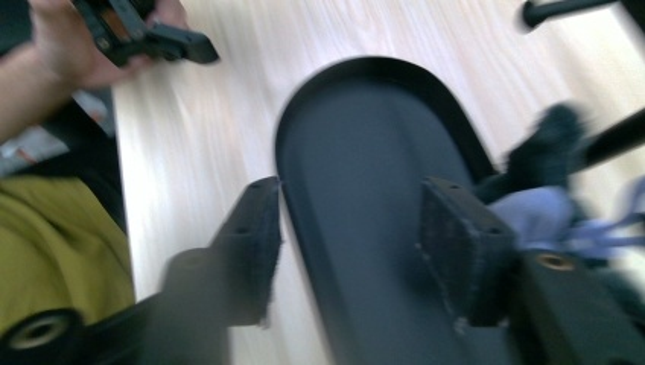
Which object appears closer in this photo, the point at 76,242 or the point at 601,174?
the point at 601,174

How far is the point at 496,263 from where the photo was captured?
0.227 feet

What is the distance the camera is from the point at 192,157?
287 millimetres

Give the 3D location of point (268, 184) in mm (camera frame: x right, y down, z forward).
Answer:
(-15, 0, 96)

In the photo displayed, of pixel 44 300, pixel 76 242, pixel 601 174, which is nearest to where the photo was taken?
pixel 601 174

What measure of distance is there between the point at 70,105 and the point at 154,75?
0.245 meters

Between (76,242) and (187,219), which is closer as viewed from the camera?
(187,219)

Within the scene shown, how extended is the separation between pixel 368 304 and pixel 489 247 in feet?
0.640

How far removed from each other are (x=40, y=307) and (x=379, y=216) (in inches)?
11.79

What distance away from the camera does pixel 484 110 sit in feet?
0.932

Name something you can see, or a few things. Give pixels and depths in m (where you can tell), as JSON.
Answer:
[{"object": "blurred plush", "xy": [533, 212]}, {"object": "tray", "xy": [365, 136], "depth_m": 0.282}]

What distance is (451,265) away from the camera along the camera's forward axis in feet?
0.266

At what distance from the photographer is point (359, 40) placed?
1.014ft

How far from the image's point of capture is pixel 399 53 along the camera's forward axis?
11.92 inches

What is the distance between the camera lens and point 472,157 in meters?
0.259

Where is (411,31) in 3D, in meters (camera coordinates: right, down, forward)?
(0.085, -0.143, 0.308)

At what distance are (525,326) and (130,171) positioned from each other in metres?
0.307

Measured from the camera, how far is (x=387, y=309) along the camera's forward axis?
0.246m
